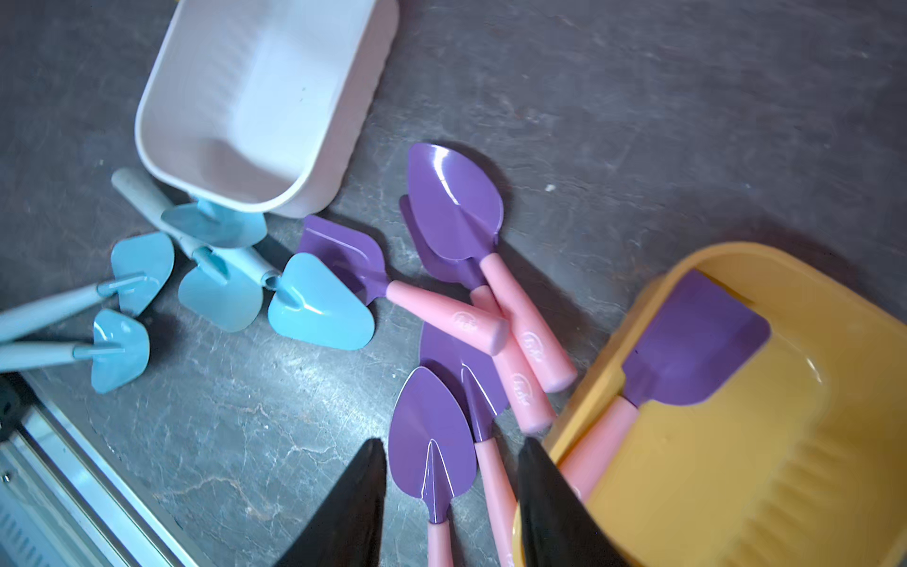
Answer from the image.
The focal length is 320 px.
### Operator question: is the purple shovel at pixel (464,369) to the gripper's left in this view?
No.

### what sideways move puts the gripper in line with the small shovel at pixel (347,251)? Roughly is fine.
Left by 9 centimeters.

### Robot, is the purple-bladed shovel at pixel (430,440) under 37 centimeters from your finger tips?
Yes.

### How far ahead of the fingertips is the purple shovel at pixel (464,369), measured along the gripper's pointing direction? Roughly is fine.
15 centimeters.

### Find the depth of the small shovel at pixel (347,251). Roughly is fine.
29 centimeters.

